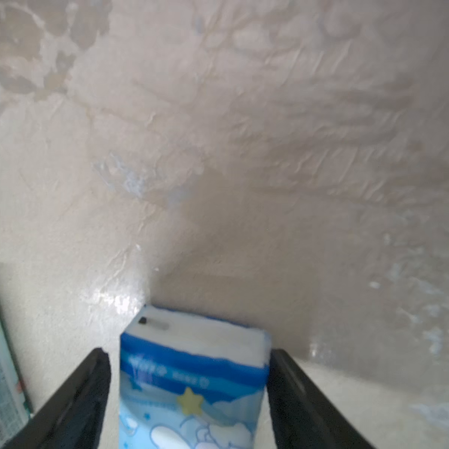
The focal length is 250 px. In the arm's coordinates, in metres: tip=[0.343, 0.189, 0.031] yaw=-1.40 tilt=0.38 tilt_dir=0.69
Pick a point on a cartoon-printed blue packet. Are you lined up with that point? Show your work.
Cartoon-printed blue packet: at (193, 362)
Going straight down, the gripper lands at: (189, 365)
Offset right in the picture ≈ 0.004 m
Offset up in the picture ≈ 0.009 m
Picture right, in the arm's axes = (cos(yaw), sin(yaw)) = (cos(-1.40), sin(-1.40)) = (0.170, -0.985)
Picture up, in the arm's axes = (-sin(yaw), cos(yaw)) = (0.985, 0.170)
Move = offset right · picture right + offset up · picture up = 0.004 · (0.170, -0.985) + 0.009 · (0.985, 0.170) = (0.010, -0.002) m
Goal = tip + move = (0.343, 0.189) + (0.010, -0.002) = (0.353, 0.187) m
Distance to move = √(0.010² + (-0.002)²) = 0.010 m
Lined up (within 0.02 m)? 0.010 < 0.02, so yes
